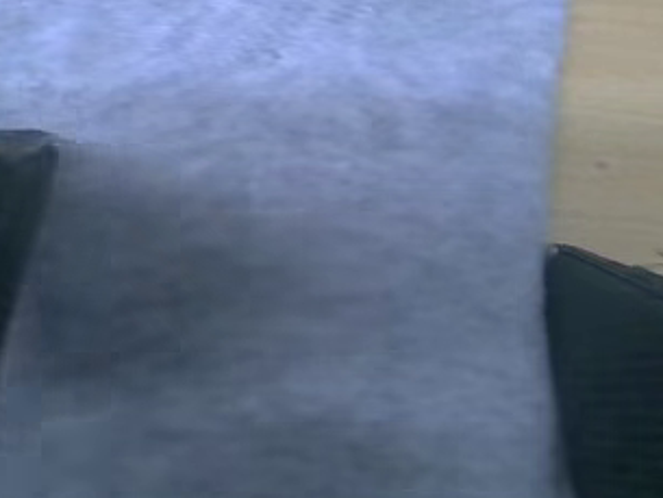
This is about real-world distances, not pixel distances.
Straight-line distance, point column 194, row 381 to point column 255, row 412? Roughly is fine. 8 mm.
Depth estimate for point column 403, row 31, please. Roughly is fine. 110 mm.
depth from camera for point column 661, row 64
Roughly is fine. 122 mm.
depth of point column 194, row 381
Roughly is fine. 97 mm.
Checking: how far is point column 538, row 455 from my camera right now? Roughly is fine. 98 mm.
